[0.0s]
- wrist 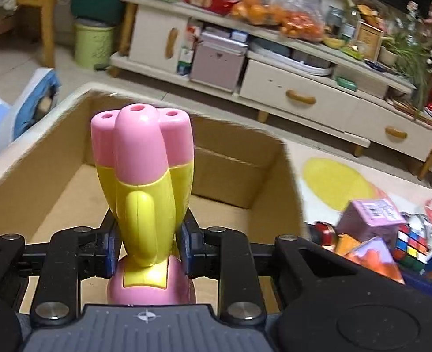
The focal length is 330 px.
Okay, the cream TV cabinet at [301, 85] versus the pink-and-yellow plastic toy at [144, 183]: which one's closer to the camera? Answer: The pink-and-yellow plastic toy.
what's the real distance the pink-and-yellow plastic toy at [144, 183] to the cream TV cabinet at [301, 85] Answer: ~1.31 meters.
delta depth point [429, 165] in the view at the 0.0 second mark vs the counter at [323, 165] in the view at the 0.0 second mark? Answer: ~0.84 meters.
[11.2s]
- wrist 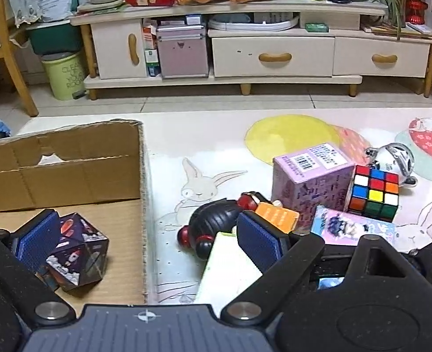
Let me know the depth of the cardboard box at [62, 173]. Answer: ~0.31 meters.
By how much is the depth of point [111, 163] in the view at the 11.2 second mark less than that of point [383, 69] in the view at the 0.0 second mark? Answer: 0.98 meters.
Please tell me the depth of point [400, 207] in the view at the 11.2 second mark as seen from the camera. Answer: ~0.33 meters.
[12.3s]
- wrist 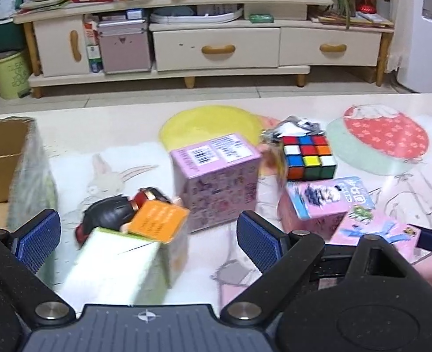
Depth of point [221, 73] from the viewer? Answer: ~1.35 meters.
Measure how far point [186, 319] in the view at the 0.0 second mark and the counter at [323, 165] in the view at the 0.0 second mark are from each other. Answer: ~0.50 meters.
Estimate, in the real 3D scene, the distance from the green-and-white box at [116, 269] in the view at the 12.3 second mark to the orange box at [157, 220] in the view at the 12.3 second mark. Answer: ~0.05 meters.
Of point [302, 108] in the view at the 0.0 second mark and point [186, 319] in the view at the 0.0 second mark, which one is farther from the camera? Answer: Point [302, 108] in the view at the 0.0 second mark.
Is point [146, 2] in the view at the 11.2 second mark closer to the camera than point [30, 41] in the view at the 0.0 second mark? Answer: Yes.
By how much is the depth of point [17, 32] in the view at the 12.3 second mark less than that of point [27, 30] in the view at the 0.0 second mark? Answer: 0.32 meters.
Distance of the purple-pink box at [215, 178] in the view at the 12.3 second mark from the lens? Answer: ~0.27 meters.
